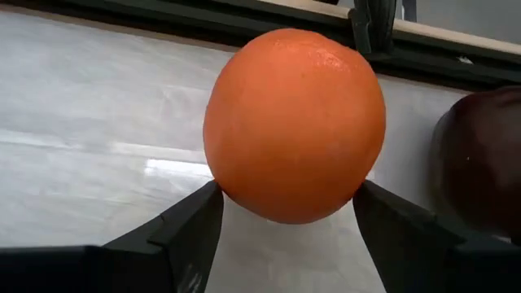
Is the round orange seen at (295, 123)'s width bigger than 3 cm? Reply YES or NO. YES
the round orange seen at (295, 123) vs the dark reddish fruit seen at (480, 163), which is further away dark reddish fruit
